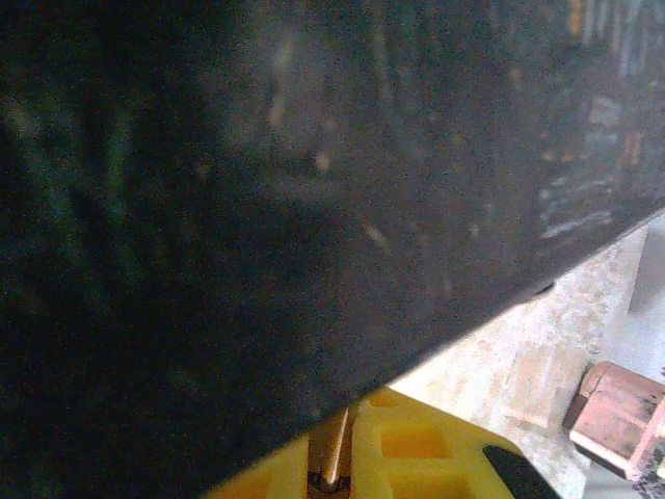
extra depth of the surface at (x=630, y=281) over the surface at (x=572, y=442) - 10 cm
depth at the surface at (x=639, y=454) - 33 cm
nearer to lens (the surface at (x=526, y=408) / the surface at (x=375, y=409)) - the surface at (x=375, y=409)
the surface at (x=648, y=366) distance from viewpoint - 53 cm
the surface at (x=630, y=281) → the surface at (x=375, y=409) length - 52 cm
